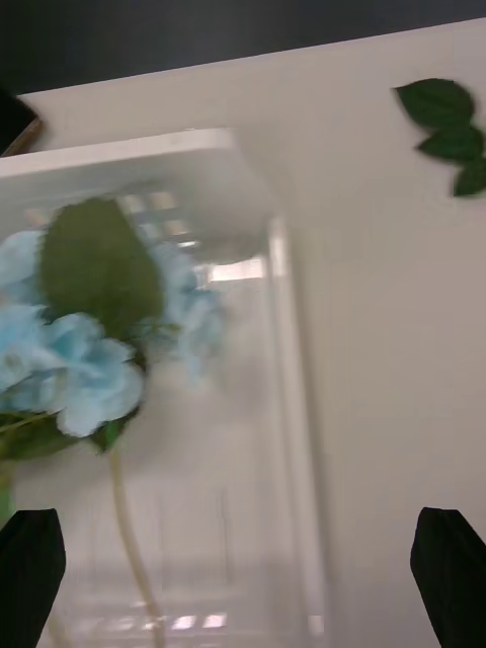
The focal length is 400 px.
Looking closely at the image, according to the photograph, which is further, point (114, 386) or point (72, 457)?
point (72, 457)

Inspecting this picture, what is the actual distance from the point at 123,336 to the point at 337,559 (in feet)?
0.784

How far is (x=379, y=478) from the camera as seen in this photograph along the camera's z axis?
1.037 feet

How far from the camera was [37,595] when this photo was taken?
0.299ft

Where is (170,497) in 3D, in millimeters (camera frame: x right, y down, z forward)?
(-57, 141, 320)

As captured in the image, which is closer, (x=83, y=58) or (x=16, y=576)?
(x=16, y=576)

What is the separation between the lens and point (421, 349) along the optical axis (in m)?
0.329

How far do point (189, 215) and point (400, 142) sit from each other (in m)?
0.208

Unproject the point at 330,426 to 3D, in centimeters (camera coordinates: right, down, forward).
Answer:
(7.4, 8.4, 32.6)

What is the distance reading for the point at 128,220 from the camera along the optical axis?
0.228m

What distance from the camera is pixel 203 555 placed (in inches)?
12.20

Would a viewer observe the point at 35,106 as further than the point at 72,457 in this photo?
Yes

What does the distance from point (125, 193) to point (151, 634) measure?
334 mm

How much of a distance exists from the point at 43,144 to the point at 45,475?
1.035 ft

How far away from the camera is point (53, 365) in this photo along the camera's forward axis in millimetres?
228

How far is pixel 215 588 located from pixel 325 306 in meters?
0.243

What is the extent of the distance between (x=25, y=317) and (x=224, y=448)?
7.10 inches

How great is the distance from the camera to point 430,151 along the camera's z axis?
354 mm

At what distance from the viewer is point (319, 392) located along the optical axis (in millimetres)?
331

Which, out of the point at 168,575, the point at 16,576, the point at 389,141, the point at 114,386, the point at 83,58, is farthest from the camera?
the point at 83,58

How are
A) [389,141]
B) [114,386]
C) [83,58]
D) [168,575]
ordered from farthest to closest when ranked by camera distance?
[83,58] > [389,141] > [168,575] > [114,386]

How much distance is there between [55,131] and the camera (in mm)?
394

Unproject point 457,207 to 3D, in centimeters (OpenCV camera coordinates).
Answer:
(19.0, -10.3, 34.6)
